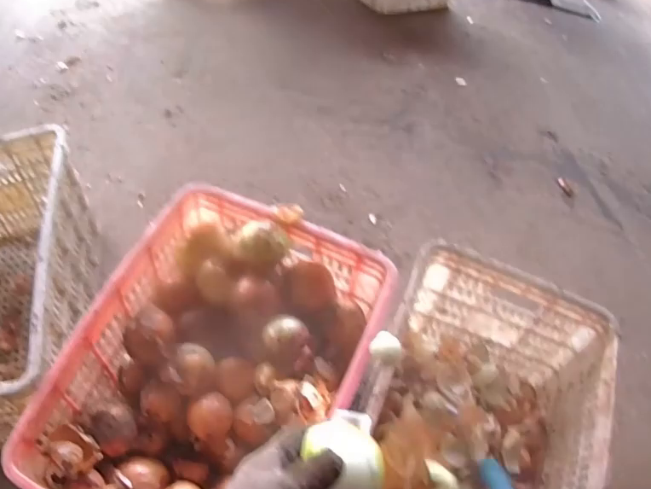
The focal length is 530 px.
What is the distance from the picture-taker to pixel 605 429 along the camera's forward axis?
644 mm

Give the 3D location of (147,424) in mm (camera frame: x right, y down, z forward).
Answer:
(-256, 255, 695)

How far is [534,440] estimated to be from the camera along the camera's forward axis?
0.808 m

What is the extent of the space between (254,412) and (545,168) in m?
1.059

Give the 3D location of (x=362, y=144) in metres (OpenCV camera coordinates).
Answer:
(0.095, -0.253, 1.300)

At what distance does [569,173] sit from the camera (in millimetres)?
1363

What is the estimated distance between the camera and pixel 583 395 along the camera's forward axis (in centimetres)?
76.6

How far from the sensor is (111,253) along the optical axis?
1.037 metres

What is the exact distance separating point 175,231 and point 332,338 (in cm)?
28.9

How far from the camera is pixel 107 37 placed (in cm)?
150.3

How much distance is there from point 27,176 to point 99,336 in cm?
43.9

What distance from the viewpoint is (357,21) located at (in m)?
1.655

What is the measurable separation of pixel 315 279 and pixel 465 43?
4.294 ft

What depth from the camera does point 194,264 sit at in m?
0.793

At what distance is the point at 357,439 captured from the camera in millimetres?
361

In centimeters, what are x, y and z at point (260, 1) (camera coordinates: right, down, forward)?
(-19.2, -83.7, 164.5)

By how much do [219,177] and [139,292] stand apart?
0.490 m
